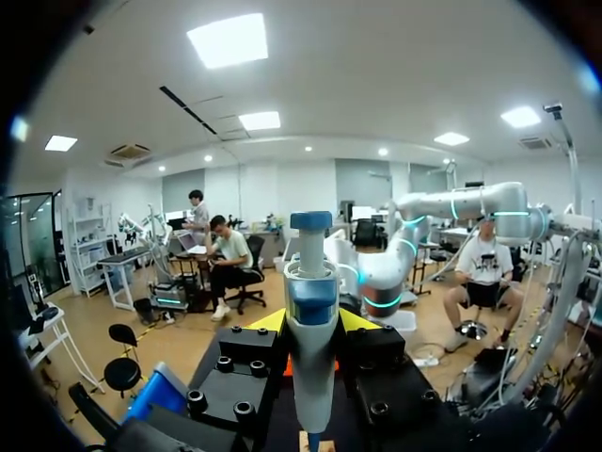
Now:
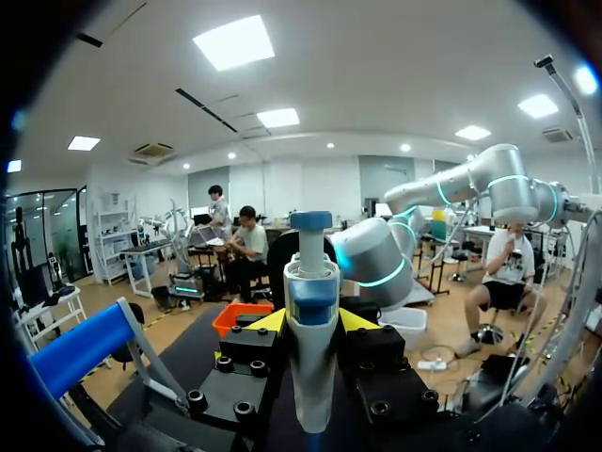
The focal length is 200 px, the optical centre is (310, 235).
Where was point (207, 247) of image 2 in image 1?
[189, 256]
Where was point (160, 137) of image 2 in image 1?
[138, 139]
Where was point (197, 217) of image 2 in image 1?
[171, 221]
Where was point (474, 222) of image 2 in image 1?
[450, 224]
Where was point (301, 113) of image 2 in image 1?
[284, 116]
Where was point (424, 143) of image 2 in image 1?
[402, 148]
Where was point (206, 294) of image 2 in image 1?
[189, 305]
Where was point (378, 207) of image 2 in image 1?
[355, 210]
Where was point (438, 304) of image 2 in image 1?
[421, 304]
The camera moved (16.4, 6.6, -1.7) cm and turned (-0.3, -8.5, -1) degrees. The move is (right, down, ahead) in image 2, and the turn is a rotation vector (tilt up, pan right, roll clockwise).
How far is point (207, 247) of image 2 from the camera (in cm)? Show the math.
In image 1: (189, 256)
Lens distortion: too large to triangulate
Depth ≈ 229.8 cm
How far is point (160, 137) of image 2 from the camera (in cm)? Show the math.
In image 1: (138, 139)
Lens distortion: too large to triangulate
Depth ≈ 245.6 cm
